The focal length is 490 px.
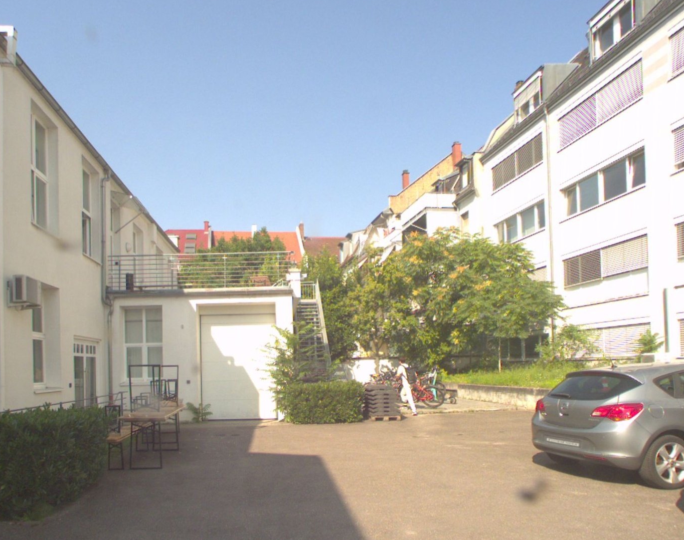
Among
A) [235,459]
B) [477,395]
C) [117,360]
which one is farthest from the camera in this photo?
[477,395]

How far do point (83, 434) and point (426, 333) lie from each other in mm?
19200

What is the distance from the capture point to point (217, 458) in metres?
7.46

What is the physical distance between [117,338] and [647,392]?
43.1 feet

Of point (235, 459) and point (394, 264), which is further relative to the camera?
point (394, 264)

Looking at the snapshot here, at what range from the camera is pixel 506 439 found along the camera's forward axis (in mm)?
9862

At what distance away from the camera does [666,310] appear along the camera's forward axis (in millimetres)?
17934

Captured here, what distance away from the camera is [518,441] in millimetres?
9622

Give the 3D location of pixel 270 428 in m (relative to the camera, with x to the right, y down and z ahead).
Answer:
(-1.78, 3.80, 11.32)

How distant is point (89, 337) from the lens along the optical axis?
1261 cm

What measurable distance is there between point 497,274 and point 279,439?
1435cm

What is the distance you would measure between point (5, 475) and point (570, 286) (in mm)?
22584

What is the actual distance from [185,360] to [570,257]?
16935mm

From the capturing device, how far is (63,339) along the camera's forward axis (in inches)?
433

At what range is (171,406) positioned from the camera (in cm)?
827

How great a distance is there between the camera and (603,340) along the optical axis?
67.2ft

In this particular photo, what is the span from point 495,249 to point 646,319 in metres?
6.79

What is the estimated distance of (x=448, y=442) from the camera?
961 cm

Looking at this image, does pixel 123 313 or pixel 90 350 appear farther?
pixel 123 313

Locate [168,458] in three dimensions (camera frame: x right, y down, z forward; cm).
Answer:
(-288, 304, 736)

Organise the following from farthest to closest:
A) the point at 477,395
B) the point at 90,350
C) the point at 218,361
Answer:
the point at 477,395
the point at 218,361
the point at 90,350

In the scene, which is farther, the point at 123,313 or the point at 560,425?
the point at 123,313

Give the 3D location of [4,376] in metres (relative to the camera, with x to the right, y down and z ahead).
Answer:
(-6.30, 1.89, 8.11)
